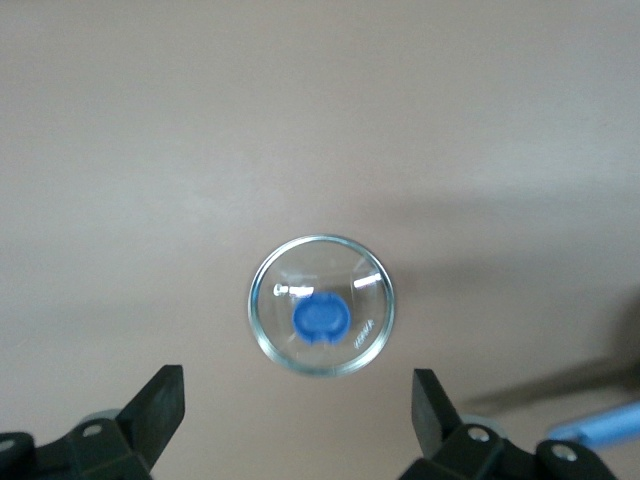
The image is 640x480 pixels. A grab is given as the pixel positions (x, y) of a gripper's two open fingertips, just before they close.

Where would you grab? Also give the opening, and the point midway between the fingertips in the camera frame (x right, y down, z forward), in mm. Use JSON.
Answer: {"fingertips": [[285, 311], [357, 311]], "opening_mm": 80, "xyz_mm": [-2, 75, 434]}

